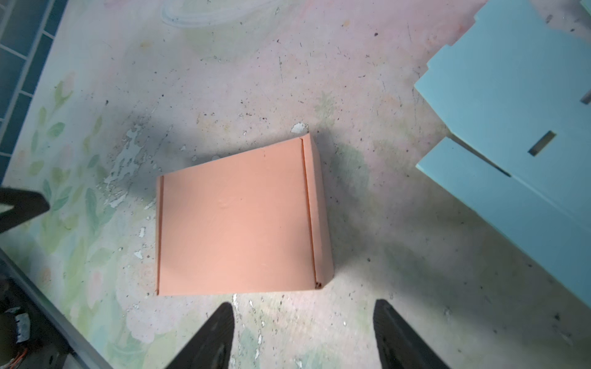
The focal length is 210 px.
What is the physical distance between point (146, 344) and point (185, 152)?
0.207m

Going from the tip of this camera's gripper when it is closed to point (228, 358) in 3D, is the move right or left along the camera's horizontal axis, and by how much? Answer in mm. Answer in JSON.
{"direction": "left", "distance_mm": 30}

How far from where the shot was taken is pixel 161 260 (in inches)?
7.22

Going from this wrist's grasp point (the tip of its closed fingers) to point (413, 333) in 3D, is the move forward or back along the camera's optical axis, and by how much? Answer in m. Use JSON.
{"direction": "back", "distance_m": 0.022}

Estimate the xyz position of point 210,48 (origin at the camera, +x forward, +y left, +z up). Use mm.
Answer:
(261, 114, 170)

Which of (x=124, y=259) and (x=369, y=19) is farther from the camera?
(x=124, y=259)

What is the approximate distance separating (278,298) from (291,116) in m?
0.163

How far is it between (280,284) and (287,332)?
6.5 centimetres

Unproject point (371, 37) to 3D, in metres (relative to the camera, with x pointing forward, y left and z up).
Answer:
(0.193, -0.066, 0.135)

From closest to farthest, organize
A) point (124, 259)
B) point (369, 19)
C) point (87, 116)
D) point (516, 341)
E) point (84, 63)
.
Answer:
point (516, 341)
point (369, 19)
point (124, 259)
point (87, 116)
point (84, 63)

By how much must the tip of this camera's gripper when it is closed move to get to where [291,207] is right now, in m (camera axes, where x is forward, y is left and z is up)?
(0.057, 0.006, 0.041)

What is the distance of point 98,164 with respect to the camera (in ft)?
0.999

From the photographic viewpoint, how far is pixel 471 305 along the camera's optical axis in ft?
0.468

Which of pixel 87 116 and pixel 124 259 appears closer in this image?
pixel 124 259

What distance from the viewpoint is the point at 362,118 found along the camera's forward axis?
0.608 ft

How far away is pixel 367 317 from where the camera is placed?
0.163 meters

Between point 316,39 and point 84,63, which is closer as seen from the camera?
point 316,39

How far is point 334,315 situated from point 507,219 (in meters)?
0.133

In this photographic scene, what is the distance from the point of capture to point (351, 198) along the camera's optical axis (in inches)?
7.04

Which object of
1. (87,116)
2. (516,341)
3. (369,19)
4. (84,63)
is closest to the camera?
(516,341)

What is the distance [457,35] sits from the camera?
6.66 inches

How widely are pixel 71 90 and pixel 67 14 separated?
0.167 m

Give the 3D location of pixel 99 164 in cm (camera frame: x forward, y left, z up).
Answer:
(30.4, 29.4, 4.0)

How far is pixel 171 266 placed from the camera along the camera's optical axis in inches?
7.04

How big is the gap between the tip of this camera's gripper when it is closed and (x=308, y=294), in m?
0.091

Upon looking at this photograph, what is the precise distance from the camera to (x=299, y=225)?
0.147 meters

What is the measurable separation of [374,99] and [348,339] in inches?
7.41
